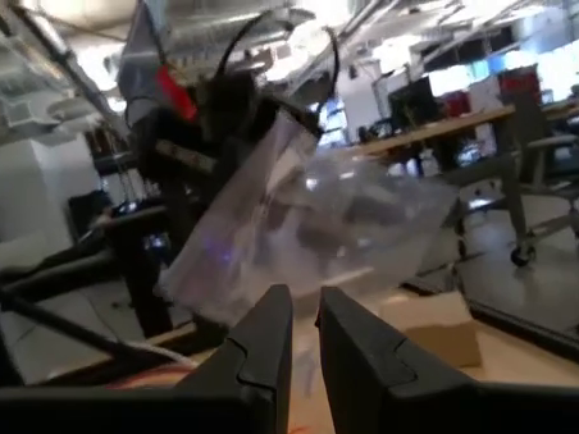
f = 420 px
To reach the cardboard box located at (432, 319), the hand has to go right.
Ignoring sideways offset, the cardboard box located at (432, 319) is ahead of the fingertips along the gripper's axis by 331 mm.
